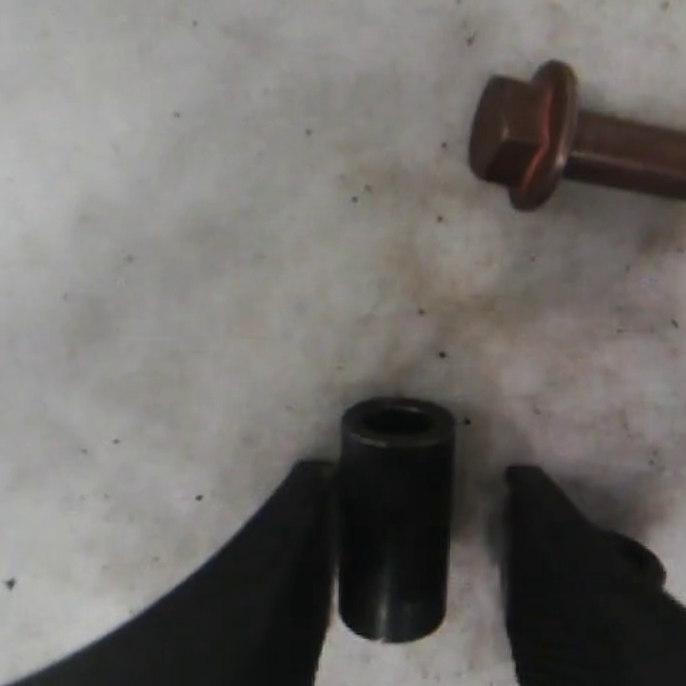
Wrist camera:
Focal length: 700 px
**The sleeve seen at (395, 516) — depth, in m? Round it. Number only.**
0.10

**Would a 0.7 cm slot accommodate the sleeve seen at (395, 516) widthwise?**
No

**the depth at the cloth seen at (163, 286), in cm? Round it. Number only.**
11

